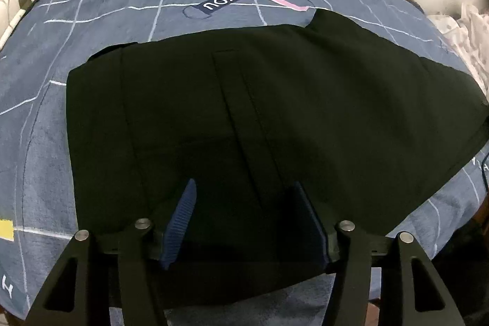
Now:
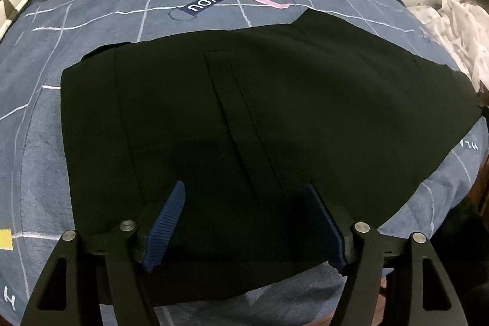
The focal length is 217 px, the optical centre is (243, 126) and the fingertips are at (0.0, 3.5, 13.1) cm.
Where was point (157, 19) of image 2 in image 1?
[170, 16]
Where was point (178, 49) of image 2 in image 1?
[186, 48]
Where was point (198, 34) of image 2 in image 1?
[207, 33]
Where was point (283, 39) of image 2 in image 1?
[294, 39]
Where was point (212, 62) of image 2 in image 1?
[220, 63]
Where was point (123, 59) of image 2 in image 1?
[129, 60]
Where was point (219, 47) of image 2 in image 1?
[228, 47]
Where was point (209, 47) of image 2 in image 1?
[218, 46]
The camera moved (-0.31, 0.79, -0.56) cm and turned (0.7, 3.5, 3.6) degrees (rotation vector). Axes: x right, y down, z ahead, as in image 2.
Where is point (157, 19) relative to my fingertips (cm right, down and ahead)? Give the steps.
Same point in image 1: (170, 16)
Lens distortion: too large to triangulate
Estimated depth ~ 21.9 cm
Right of the camera ~ -10.2 cm
Down from the camera ~ -12.7 cm
Offset = (right, down, depth) - fingertips = (-10.2, -12.7, 21.9) - (0.0, 3.5, 13.1) = (-10.2, -16.2, 8.8) cm
Is that point where the fingertips would close? no
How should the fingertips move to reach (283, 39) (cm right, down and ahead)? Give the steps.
Same point in image 1: (294, 39)
Lens distortion: small
Without the rotation = (294, 39) rotated by (-0.7, -3.5, -3.6) degrees = (275, 40)
Shift in x = 275 - 283 = -8 px, too small to triangulate
Estimated depth ~ 19.2 cm
Right of the camera ~ 3.8 cm
Down from the camera ~ -8.4 cm
Offset = (right, down, depth) - fingertips = (3.8, -8.4, 19.2) - (0.0, 3.5, 13.1) = (3.8, -11.9, 6.1) cm
Is that point where the fingertips would close? no
